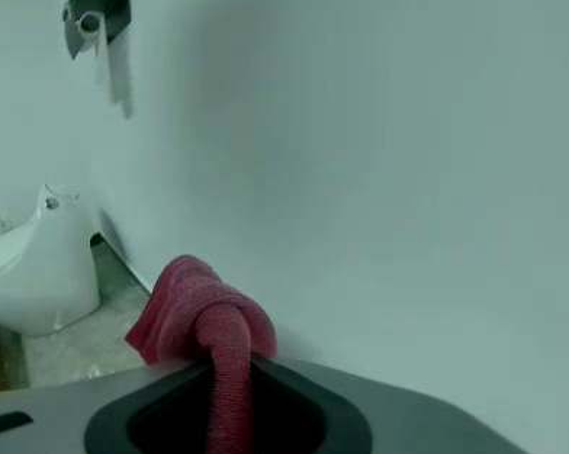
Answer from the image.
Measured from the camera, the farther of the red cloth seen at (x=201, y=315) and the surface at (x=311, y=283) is the surface at (x=311, y=283).
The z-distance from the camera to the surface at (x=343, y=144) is 0.193 m.
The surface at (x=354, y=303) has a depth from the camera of 0.241 m.
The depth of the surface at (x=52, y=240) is 0.517 m.
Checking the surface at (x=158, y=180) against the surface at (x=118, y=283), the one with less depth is the surface at (x=158, y=180).
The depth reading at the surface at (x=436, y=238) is 0.173 m.
